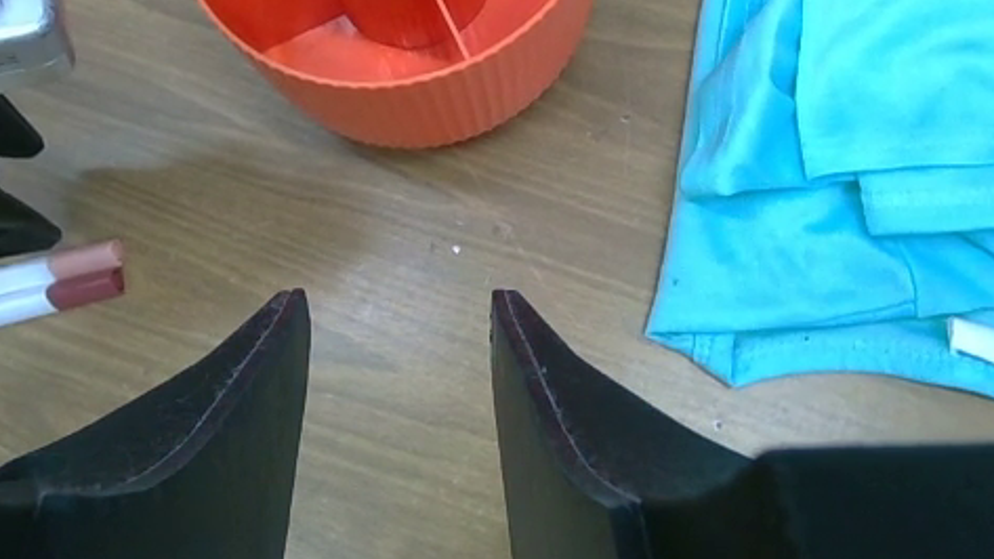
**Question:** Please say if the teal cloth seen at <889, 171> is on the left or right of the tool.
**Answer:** Right

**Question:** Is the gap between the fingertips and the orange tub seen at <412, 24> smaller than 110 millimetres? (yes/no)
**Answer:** No

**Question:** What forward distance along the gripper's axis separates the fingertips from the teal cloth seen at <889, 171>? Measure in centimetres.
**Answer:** 12.2 centimetres

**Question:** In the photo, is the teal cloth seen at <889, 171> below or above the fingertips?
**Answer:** Above

